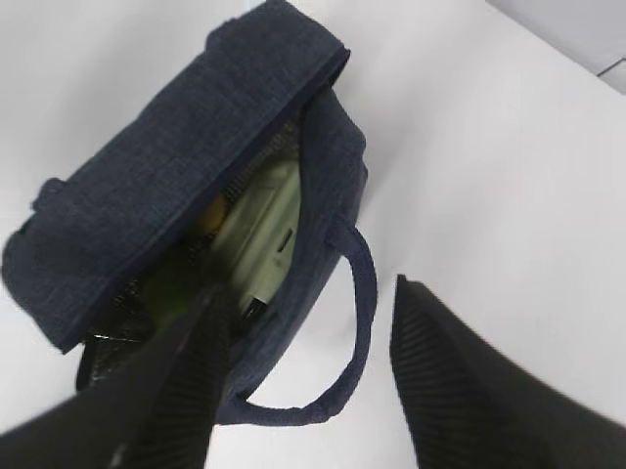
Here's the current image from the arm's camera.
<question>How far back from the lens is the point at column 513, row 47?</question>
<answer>45.8 cm</answer>
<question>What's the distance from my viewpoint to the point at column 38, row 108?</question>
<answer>41.9 cm</answer>
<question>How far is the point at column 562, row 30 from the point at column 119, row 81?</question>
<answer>40.7 cm</answer>
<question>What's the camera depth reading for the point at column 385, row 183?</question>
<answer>43.3 cm</answer>
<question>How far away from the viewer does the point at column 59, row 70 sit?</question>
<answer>42.3 cm</answer>
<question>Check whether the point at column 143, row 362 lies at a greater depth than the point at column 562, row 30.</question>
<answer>nope</answer>
